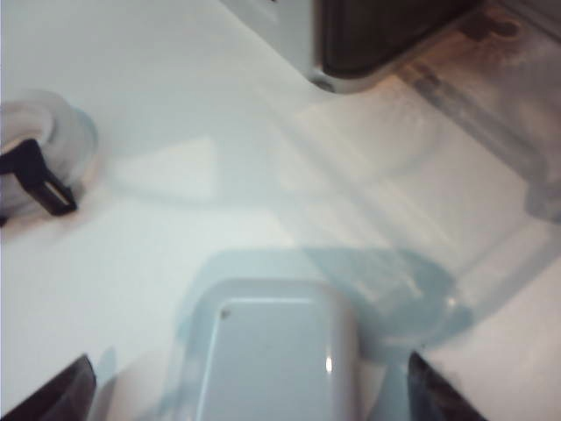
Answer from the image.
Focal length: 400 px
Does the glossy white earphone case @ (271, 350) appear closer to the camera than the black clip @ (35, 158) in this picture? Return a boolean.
true
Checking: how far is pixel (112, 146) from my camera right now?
roughly 149 mm
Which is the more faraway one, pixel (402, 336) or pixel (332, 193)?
pixel (332, 193)
